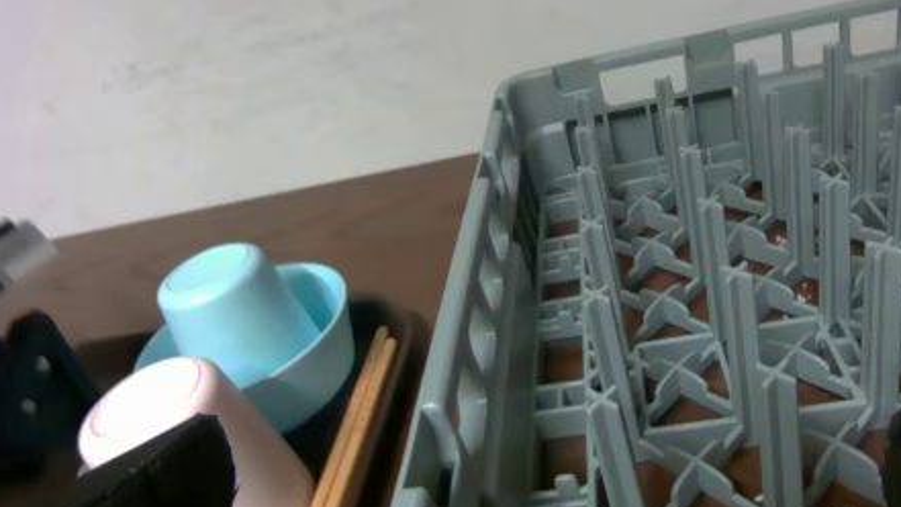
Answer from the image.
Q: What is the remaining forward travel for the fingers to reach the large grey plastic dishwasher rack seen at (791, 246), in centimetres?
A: ~26.9cm
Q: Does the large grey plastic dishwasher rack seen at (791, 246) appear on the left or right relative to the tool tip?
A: right
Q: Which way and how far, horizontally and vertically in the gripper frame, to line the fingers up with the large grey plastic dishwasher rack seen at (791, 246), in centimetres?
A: right 14.0cm, down 9.4cm
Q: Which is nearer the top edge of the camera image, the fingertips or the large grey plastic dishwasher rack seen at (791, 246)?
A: the large grey plastic dishwasher rack seen at (791, 246)
